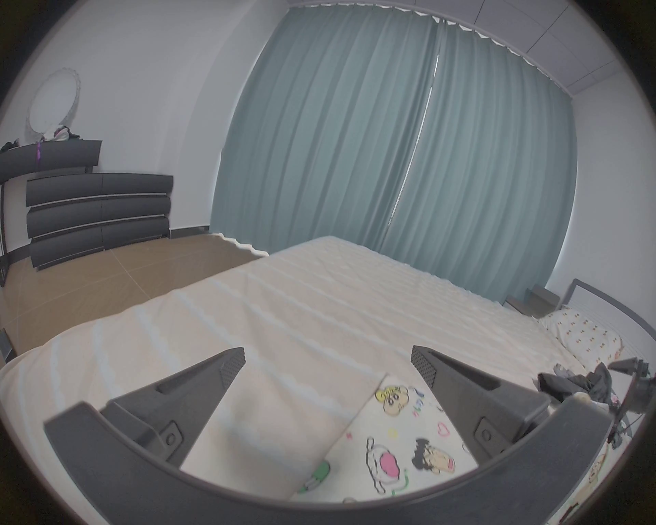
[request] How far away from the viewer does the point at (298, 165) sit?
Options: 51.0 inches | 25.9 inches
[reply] 51.0 inches
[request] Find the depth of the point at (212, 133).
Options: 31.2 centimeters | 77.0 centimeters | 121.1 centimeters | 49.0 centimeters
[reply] 121.1 centimeters
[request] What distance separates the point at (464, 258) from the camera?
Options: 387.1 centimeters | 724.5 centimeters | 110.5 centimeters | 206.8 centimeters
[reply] 110.5 centimeters
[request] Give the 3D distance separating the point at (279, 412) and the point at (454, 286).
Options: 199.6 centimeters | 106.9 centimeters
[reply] 106.9 centimeters
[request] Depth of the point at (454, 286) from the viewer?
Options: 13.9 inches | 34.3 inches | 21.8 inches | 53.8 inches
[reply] 34.3 inches
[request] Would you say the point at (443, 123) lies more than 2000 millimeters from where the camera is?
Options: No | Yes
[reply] No
